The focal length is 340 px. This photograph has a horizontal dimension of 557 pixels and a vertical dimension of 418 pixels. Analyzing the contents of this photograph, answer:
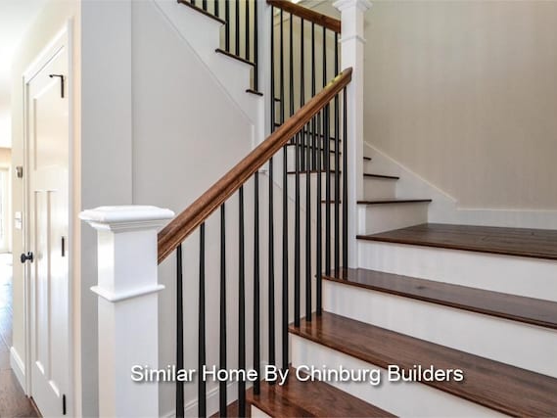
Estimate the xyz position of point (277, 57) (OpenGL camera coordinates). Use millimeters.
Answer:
(-9, 1563, -3535)

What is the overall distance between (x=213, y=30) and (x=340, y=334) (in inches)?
69.3

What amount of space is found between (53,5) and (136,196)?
108 cm

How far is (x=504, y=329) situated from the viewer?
44.3 inches

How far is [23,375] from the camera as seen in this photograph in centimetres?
243

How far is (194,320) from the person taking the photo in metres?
1.99

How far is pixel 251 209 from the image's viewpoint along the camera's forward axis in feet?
7.23

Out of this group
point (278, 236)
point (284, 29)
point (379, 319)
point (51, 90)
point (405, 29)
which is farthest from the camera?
point (284, 29)

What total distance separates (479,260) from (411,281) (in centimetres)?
29

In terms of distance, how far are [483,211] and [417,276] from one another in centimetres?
126

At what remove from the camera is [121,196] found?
5.22 ft

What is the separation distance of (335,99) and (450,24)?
5.26ft

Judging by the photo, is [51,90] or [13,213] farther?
[13,213]

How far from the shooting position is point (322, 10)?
352 centimetres

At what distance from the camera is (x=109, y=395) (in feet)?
2.94

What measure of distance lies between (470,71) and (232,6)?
2072 millimetres

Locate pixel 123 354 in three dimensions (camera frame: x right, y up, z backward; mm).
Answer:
(-391, -369, -879)

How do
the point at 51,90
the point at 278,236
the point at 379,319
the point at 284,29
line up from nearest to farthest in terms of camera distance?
the point at 379,319
the point at 51,90
the point at 278,236
the point at 284,29

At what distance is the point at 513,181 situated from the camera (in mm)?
2331

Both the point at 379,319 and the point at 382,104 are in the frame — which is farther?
the point at 382,104

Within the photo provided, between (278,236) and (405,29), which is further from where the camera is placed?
(405,29)

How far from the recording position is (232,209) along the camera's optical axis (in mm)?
2128

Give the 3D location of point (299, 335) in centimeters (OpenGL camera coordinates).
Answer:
(8, -51, -139)
